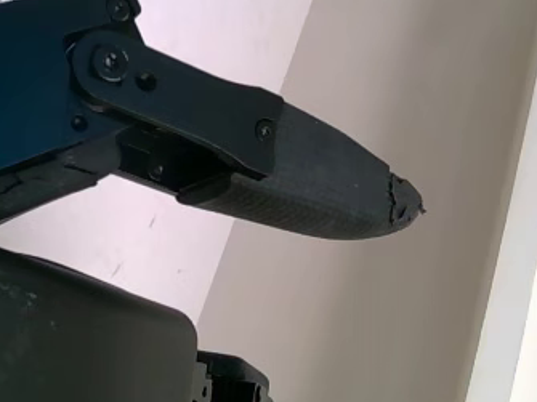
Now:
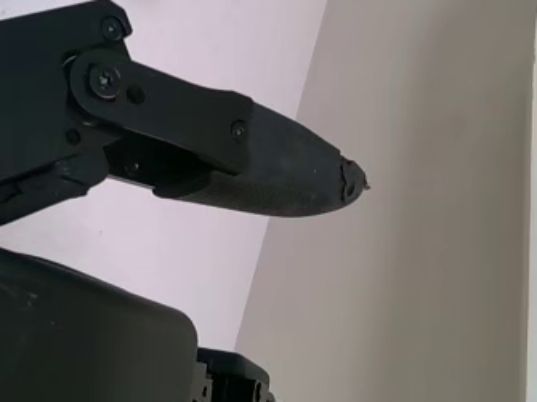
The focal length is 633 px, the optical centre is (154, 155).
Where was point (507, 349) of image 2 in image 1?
[483, 228]
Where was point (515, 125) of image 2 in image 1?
[531, 10]
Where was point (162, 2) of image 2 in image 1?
out of view
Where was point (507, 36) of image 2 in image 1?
out of view
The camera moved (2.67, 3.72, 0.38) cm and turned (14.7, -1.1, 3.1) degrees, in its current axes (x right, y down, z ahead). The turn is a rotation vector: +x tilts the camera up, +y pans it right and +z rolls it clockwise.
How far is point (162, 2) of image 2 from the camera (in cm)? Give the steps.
Same point in image 1: out of view, so can't triangulate
Depth by eye ≈ 43.8 cm
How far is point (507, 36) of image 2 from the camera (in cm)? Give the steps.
Same point in image 1: out of view, so can't triangulate
Depth by eye ≈ 92.0 cm
